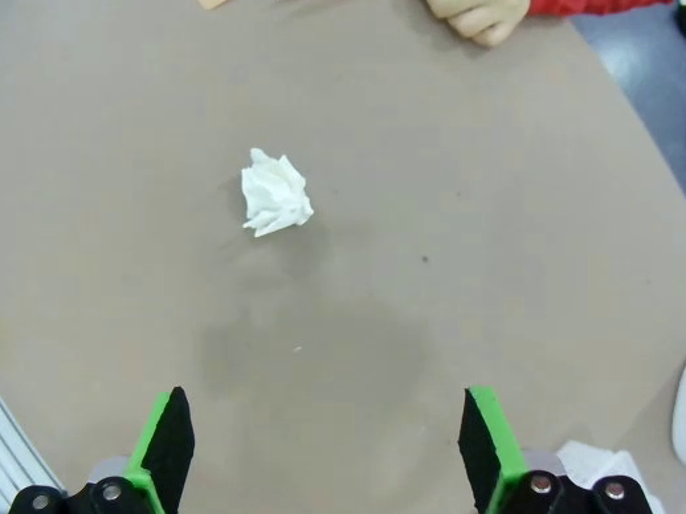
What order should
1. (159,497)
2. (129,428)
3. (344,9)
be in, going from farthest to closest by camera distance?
(344,9) > (129,428) > (159,497)

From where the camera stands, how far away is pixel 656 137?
1.361m

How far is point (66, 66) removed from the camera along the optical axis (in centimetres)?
33.3

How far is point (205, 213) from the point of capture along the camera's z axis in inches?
13.33

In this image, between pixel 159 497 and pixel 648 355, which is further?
pixel 648 355

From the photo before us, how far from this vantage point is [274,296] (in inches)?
13.40

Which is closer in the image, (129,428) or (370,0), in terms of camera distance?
(129,428)

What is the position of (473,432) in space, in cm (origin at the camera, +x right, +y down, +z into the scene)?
(3.5, 4.7, 12.0)

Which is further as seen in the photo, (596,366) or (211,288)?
(596,366)

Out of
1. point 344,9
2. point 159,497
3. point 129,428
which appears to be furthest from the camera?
point 344,9

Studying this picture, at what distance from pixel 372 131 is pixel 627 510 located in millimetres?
314

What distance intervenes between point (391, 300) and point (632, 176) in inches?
9.77

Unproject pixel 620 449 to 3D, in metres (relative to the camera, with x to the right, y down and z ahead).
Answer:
(0.252, 0.173, 0.361)

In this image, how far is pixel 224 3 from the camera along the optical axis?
13.66 inches

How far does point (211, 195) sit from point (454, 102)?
0.200 metres

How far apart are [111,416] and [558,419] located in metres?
0.356

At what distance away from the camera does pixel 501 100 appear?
364 mm

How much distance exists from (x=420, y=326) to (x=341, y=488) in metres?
0.138

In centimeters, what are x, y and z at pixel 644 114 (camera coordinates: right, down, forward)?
(102.0, -48.5, 136.0)

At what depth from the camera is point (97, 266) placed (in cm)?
32.9

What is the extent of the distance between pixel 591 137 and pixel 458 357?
221 millimetres

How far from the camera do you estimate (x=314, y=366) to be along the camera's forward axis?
341 millimetres

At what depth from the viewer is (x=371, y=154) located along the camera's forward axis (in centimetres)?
35.2
